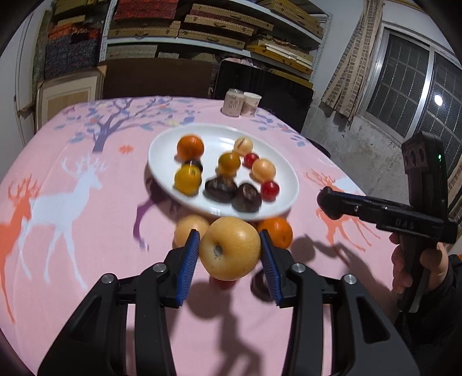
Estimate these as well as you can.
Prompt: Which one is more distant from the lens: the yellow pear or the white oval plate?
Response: the white oval plate

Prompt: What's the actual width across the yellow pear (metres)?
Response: 0.042 metres

